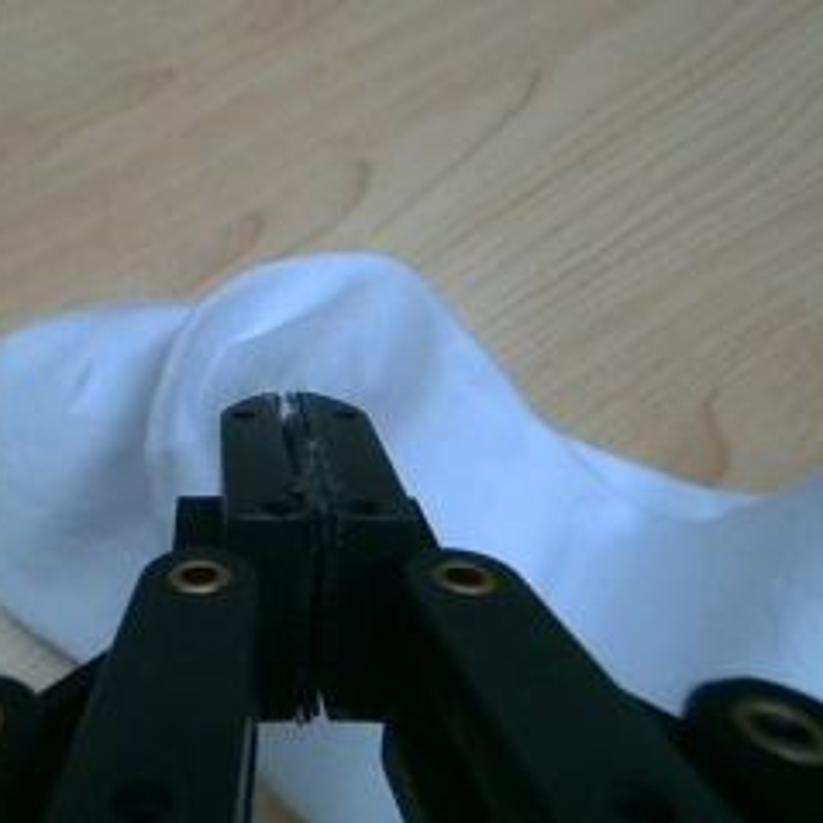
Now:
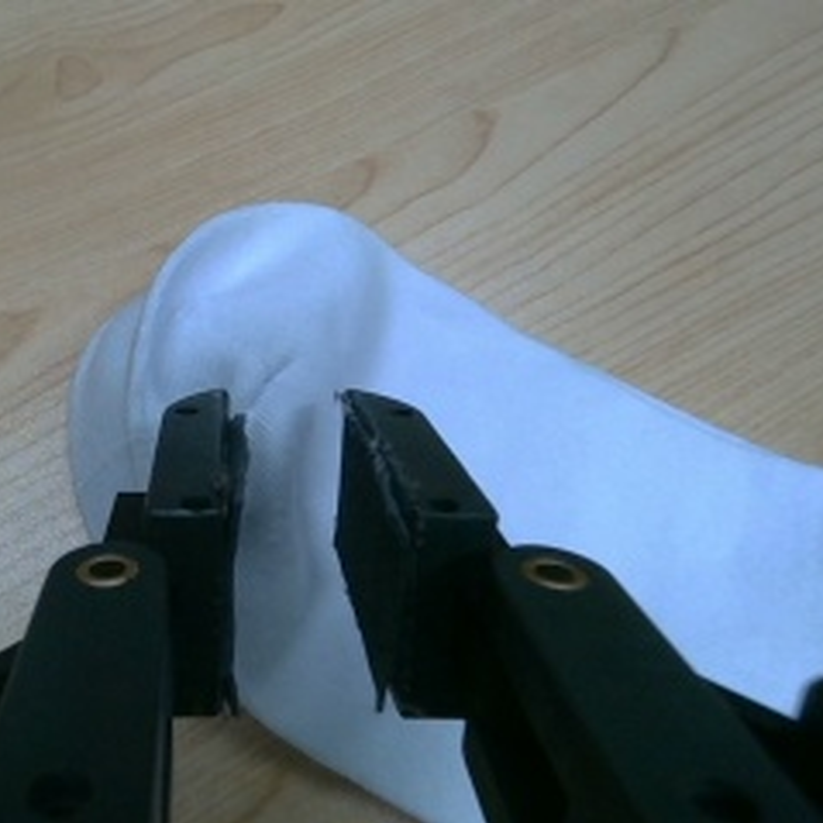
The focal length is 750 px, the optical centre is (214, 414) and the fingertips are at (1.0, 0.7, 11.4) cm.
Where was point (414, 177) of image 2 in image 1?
[299, 226]
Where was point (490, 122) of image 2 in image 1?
[367, 169]
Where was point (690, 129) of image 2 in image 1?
[552, 164]
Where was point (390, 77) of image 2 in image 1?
[276, 133]
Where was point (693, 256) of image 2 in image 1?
[557, 282]
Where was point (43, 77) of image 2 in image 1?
out of view
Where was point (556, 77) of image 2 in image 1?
[428, 123]
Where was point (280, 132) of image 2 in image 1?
[173, 192]
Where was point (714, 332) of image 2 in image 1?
[575, 352]
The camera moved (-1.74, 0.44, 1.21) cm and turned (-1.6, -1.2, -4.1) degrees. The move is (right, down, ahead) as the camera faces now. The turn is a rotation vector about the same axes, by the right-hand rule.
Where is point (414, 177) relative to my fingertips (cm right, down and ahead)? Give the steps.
In image 1: (299, 226)
Lens distortion: small
With the camera's turn undone = (299, 226) rotated by (1.6, 1.2, 4.1) degrees = (330, 210)
Disparity in x = 330 - 414 = -84 px
Pixels from centre = 330 - 214 = 116 px
Depth = (focal length × move right - pixels from centre × move ahead) / disparity = (750 × (-1.74) - 116 × 1.21) / (-84) = (-1305 - 140.36) / (-84) = -1445.36 / (-84) = 17.2 cm
Right of the camera = (x - centre x) × depth / focal length = (414 - 214) × 17.2 / 750 = 4.6 cm
Down from the camera = (y - centre y) × depth / focal length = (177 - 414) × 17.2 / 750 = -5.4 cm
Offset = (right, down, depth) - fingertips = (4.6, -5.4, 17.2) - (1.0, 0.7, 11.4) = (3.6, -6.1, 5.8) cm
Between the fingers? no
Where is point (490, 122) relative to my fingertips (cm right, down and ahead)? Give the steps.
In image 1: (367, 169)
Lens distortion: small
With the camera's turn undone = (367, 169) rotated by (1.6, 1.2, 4.1) degrees = (403, 157)
Disparity in x = 403 - 490 = -87 px
Pixels from centre = 403 - 214 = 189 px
Depth = (focal length × move right - pixels from centre × move ahead) / disparity = (750 × (-1.74) - 189 × 1.21) / (-87) = (-1305 - 228.69) / (-87) = -1533.69 / (-87) = 17.6 cm
Right of the camera = (x - centre x) × depth / focal length = (490 - 214) × 17.6 / 750 = 6.5 cm
Down from the camera = (y - centre y) × depth / focal length = (122 - 414) × 17.6 / 750 = -6.9 cm
Offset = (right, down, depth) - fingertips = (6.5, -6.9, 17.6) - (1.0, 0.7, 11.4) = (5.5, -7.6, 6.2) cm
Between the fingers? no
